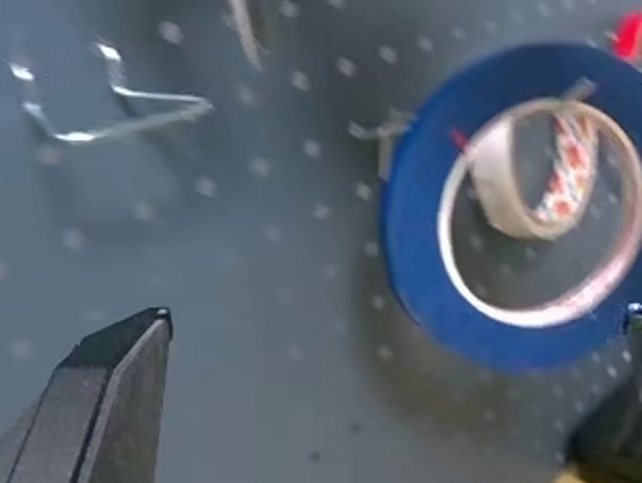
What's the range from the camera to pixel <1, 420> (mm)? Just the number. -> 202
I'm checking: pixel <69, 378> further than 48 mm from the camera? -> Yes.
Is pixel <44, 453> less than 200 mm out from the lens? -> Yes.
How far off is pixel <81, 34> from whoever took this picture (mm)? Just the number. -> 202
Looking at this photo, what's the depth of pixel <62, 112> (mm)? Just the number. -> 202
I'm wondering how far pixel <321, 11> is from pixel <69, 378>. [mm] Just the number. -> 186
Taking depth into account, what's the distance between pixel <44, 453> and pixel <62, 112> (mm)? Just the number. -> 127
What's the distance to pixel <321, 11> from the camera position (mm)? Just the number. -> 263
